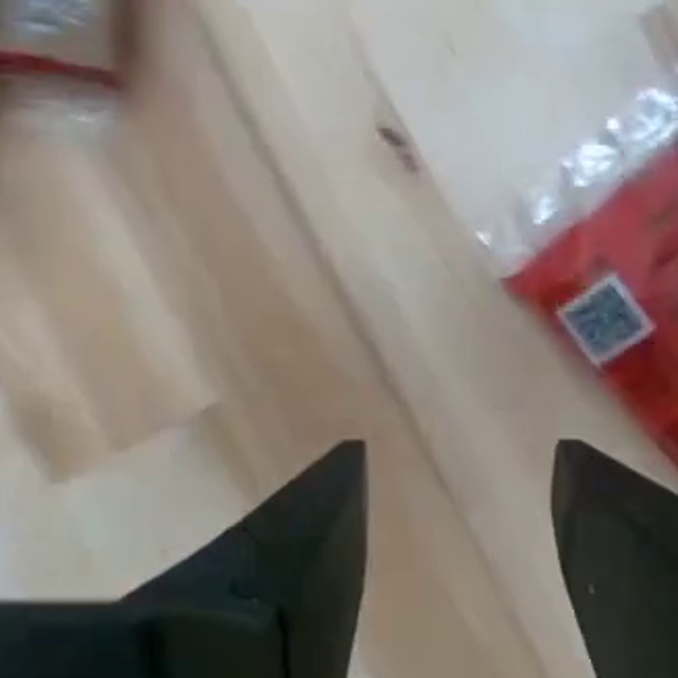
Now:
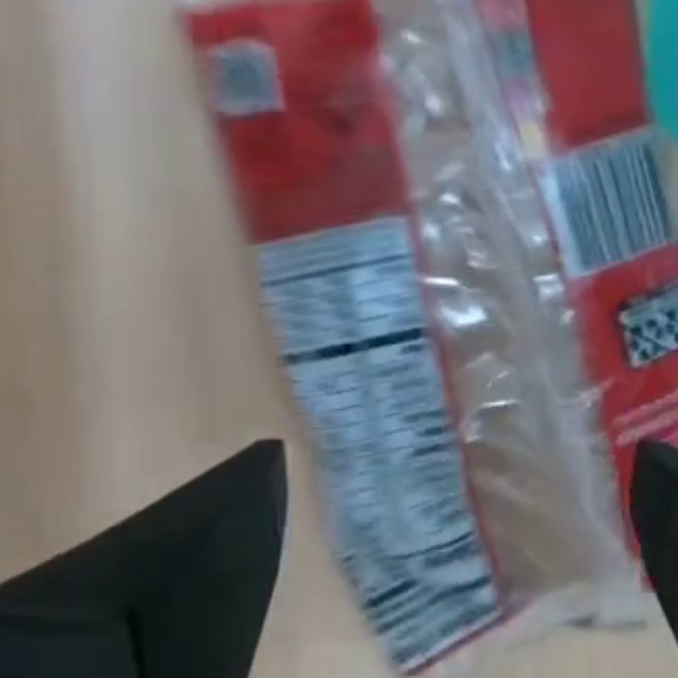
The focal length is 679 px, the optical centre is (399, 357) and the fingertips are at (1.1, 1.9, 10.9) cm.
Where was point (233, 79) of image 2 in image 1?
[597, 328]
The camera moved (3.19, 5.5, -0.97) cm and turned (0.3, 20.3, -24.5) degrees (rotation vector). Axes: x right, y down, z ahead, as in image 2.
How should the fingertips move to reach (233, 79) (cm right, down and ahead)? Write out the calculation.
Same point in image 1: (597, 328)
Lens distortion: small
With the camera's turn undone = (597, 328) rotated by (-0.3, -20.3, 24.5) degrees = (352, 364)
Parallax in y = 364 - 79 = 285 px
Pixels from centre = 364 - 357 = 7 px
Depth = (focal length * move down - pixels from centre * move ahead) / parallax = (679 * 5.5 - 7 * (-0.97)) / 285 = (3734.5 - (-6.79)) / 285 = 3741.29 / 285 = 13.1 cm
Right of the camera = (x - centre x) * depth / focal length = (233 - 399) * 13.1 / 679 = -3.2 cm
Down from the camera = (y - centre y) * depth / focal length = (79 - 357) * 13.1 / 679 = -5.4 cm
Offset = (right, down, depth) - fingertips = (-3.2, -5.4, 13.1) - (1.1, 1.9, 10.9) = (-4.3, -7.3, 2.2) cm
Is that point where the fingertips would close? no
